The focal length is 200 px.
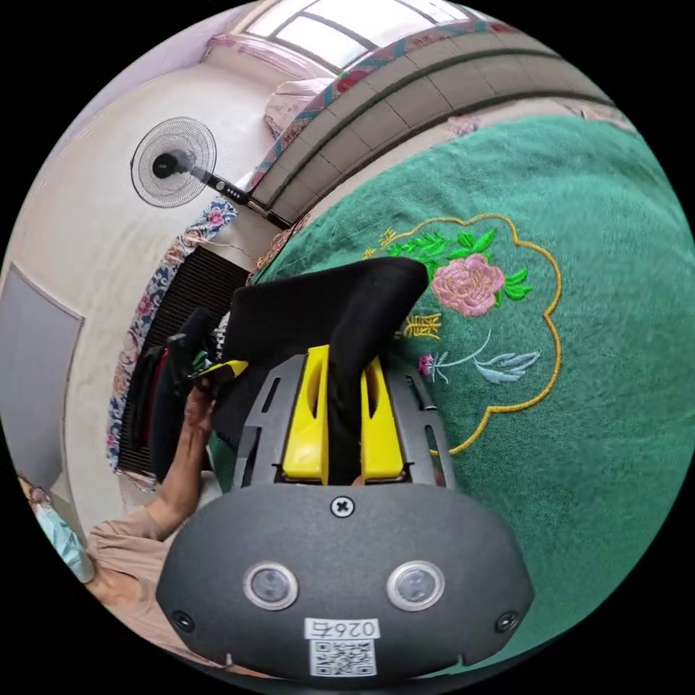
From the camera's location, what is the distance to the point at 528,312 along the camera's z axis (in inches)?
5.66

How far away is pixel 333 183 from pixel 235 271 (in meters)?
1.042

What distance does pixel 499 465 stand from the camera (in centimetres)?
13.2

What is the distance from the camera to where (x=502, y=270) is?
173 millimetres

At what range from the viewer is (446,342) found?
205 mm

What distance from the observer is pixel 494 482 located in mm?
129

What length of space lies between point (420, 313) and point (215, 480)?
2.631 feet

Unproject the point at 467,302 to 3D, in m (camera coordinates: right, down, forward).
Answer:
(0.127, -0.053, 0.198)

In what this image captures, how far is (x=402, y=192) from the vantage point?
1.097 ft

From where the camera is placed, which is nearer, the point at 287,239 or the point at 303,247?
the point at 303,247

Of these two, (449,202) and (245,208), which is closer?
(449,202)

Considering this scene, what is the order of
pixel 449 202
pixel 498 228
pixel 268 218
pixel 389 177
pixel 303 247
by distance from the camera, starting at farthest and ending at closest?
pixel 268 218
pixel 303 247
pixel 389 177
pixel 449 202
pixel 498 228

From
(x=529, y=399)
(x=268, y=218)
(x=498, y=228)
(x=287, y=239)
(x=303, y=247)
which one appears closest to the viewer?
(x=529, y=399)

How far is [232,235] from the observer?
1.440 meters

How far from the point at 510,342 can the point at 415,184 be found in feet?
1.179

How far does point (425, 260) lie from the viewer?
0.842 feet

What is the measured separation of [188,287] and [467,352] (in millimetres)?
1731

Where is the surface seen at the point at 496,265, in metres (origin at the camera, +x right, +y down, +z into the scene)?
(0.161, -0.095, 0.178)

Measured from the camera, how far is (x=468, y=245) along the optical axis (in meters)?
0.212

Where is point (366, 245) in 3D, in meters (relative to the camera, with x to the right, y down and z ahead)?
(0.033, -0.219, 0.387)

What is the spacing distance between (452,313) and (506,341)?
69 millimetres

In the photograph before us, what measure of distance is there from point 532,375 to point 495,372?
3.5cm

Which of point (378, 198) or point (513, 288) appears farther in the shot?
point (378, 198)
